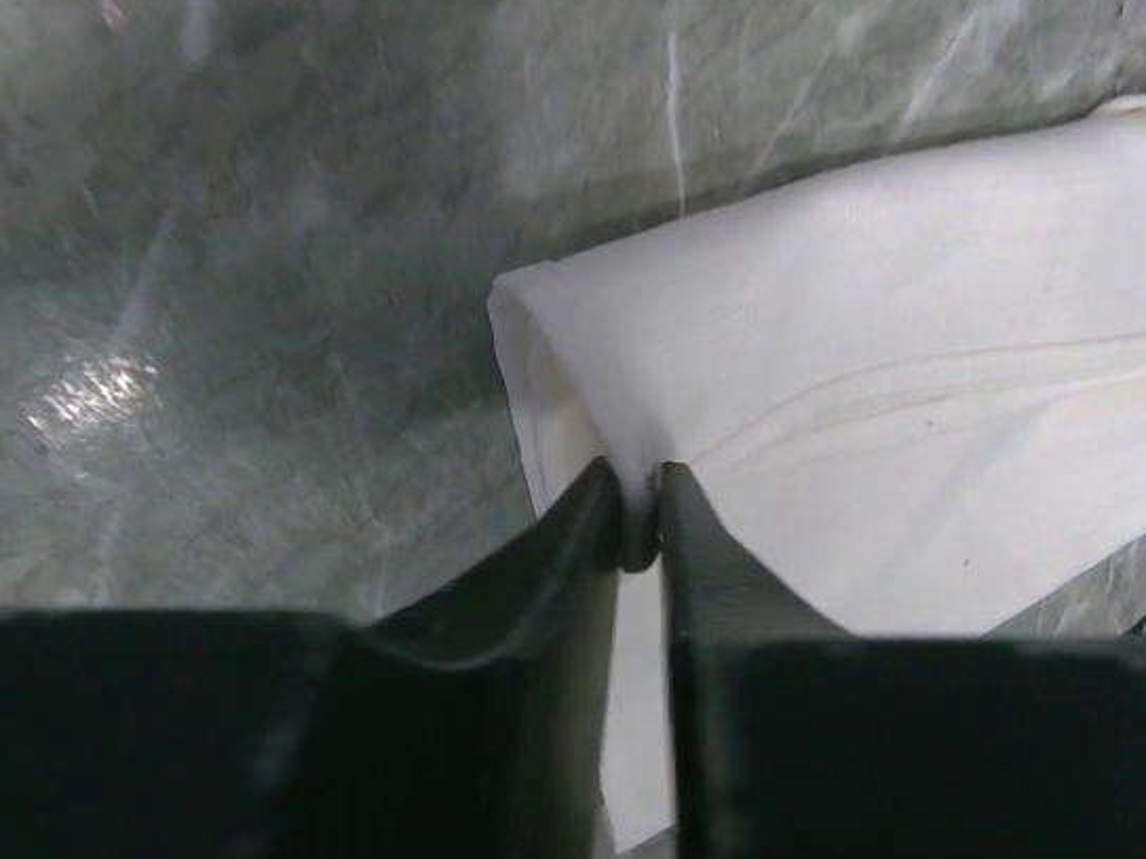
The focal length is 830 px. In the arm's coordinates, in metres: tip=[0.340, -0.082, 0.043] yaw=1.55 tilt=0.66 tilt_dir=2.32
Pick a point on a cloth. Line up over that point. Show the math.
Cloth: pixel (940, 374)
Spot straight below the gripper: (580, 413)
Gap right in the image ~ 0.094 m
Gap up in the image ~ -0.008 m, ignoring height (the point only appears above the landing spot because of the viewpoint)
Image right, in the arm's axes = (cos(yaw), sin(yaw)) = (cos(1.55), sin(1.55)) = (0.021, 1.000)
Image up, in the arm's axes = (-sin(yaw), cos(yaw)) = (-1.000, 0.021)
Move = gap right * image right + gap up * image up = 0.094 * (0.021, 1.000) + (-0.008) * (-1.000, 0.021) = (0.010, 0.094) m
New position = tip + move = (0.340, -0.082) + (0.010, 0.094) = (0.350, 0.012) m
Distance to move = sqrt(0.010**2 + 0.094**2) = 0.095 m
Lined up before the move (within 0.02 m)? 0.095 >= 0.02, so no
